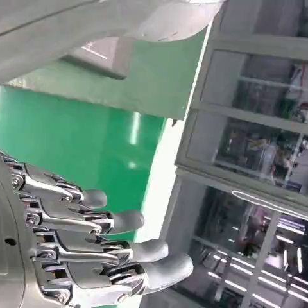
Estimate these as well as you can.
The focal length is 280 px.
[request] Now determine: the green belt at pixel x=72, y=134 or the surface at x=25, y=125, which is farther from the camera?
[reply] green belt at pixel x=72, y=134
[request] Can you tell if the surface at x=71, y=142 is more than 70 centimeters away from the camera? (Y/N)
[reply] N
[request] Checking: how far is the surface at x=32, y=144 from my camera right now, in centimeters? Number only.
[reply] 35.0
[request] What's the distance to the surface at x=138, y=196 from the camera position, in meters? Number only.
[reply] 0.713
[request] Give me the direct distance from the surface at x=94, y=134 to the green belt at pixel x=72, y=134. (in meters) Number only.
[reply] 0.057
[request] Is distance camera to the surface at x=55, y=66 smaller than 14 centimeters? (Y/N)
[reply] N
